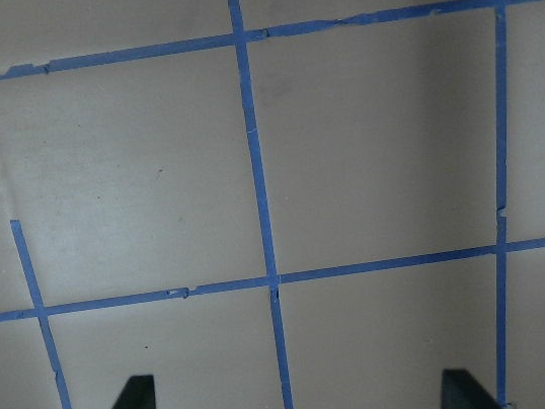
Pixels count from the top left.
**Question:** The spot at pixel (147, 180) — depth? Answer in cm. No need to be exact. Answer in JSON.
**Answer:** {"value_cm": 46}

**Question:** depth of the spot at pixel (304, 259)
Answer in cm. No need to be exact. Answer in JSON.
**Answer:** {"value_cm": 48}

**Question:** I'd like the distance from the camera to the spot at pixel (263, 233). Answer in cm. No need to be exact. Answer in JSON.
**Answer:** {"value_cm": 47}

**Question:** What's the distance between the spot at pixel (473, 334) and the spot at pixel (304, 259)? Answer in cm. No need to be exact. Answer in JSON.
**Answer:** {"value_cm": 21}

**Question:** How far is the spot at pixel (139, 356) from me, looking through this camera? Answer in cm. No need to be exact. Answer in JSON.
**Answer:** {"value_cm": 50}

